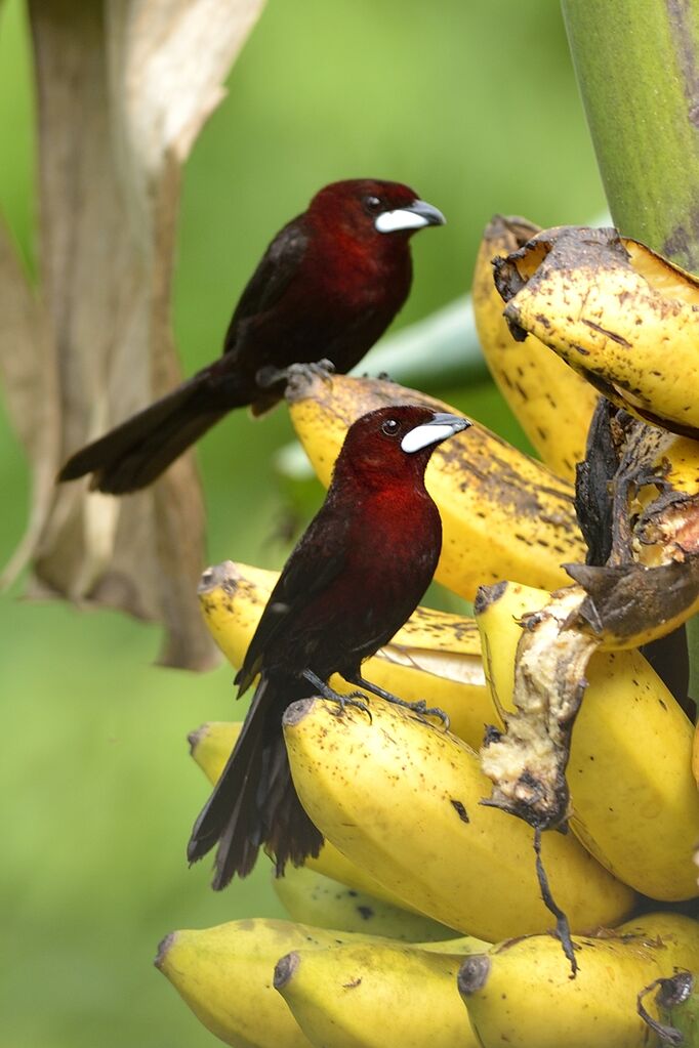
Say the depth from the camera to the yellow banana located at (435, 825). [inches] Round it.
The depth is 27 inches.

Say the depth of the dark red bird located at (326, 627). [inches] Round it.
The depth is 28 inches.

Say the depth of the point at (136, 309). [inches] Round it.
The depth is 42 inches.

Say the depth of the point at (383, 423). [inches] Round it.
The depth is 28 inches.

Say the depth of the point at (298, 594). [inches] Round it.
The depth is 28 inches.

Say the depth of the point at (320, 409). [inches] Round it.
The depth is 31 inches.

